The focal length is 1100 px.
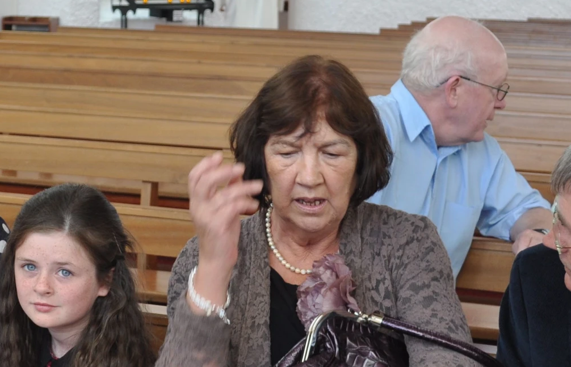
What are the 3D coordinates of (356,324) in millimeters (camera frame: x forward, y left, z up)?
(1710, -109, -218)

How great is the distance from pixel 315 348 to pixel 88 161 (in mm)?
1575

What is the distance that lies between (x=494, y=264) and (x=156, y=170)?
1.07 meters

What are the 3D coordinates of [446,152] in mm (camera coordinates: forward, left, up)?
(2871, -401, 76)

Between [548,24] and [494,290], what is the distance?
23.2 feet

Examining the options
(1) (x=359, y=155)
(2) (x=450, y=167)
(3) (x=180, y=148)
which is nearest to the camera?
(1) (x=359, y=155)

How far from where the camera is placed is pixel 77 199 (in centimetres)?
176

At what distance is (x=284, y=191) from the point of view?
1.79m

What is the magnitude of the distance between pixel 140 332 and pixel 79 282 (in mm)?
134

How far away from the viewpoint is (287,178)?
5.84ft

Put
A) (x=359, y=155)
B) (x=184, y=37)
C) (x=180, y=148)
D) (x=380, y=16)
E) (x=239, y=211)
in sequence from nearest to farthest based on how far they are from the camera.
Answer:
(x=239, y=211)
(x=359, y=155)
(x=180, y=148)
(x=184, y=37)
(x=380, y=16)

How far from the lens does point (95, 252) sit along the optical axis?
5.75ft

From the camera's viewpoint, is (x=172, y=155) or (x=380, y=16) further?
(x=380, y=16)

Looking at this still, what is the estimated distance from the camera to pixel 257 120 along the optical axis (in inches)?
71.7

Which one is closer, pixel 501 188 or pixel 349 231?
pixel 349 231

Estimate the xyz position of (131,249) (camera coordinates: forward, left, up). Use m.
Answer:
(1.92, 0.27, -0.12)

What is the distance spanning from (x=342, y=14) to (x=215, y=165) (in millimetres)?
11089

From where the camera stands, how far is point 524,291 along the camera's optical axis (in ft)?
5.98

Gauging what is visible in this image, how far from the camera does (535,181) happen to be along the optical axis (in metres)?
3.12

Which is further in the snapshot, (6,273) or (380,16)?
(380,16)

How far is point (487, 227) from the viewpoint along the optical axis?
2851 mm

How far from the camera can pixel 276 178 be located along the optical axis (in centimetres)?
179

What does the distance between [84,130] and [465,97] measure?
130 cm
